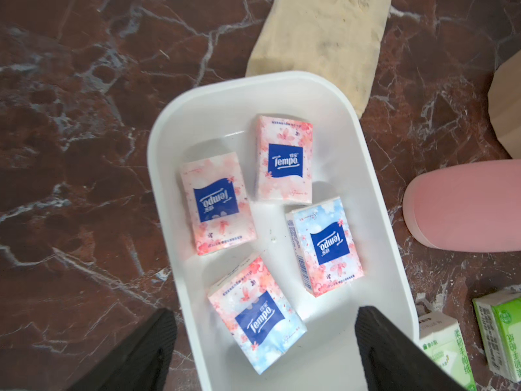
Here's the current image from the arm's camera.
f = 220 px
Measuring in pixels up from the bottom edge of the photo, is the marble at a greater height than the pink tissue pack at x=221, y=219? Yes.
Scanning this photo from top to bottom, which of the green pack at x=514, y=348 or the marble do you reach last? The green pack.
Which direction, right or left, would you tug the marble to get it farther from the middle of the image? Left.
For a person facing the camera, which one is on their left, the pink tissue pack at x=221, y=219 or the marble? The pink tissue pack.
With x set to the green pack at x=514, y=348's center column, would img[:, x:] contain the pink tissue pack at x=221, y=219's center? No.
